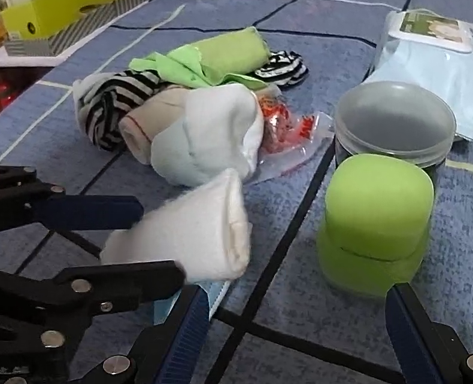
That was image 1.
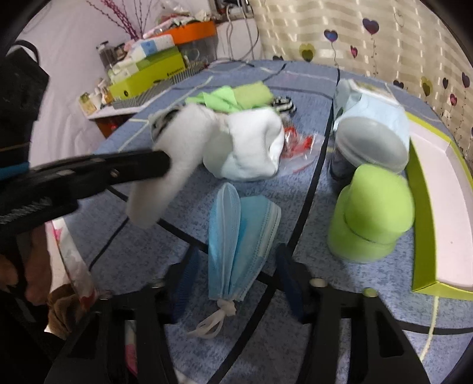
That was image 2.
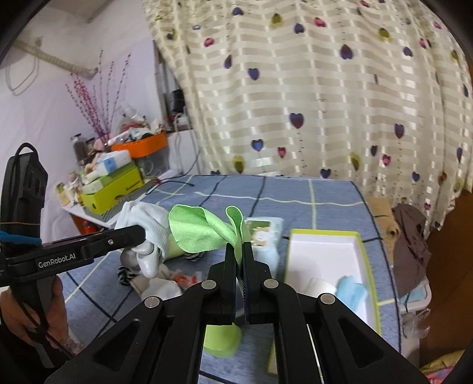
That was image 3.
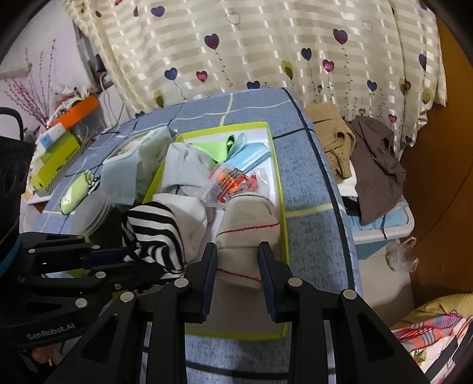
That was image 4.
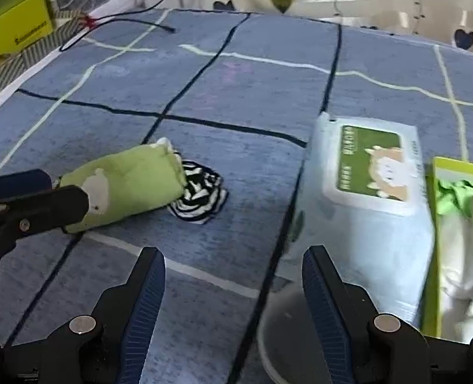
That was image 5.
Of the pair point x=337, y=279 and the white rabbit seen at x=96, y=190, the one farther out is the white rabbit seen at x=96, y=190.
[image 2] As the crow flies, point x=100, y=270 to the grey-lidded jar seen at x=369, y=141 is 11.0 inches.
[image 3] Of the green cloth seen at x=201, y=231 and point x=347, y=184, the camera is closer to the green cloth seen at x=201, y=231.
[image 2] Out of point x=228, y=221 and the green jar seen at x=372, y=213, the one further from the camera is point x=228, y=221.
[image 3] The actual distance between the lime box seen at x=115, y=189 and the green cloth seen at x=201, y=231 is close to 27.4 inches.
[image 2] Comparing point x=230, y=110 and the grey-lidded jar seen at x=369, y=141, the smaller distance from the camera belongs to the grey-lidded jar seen at x=369, y=141.
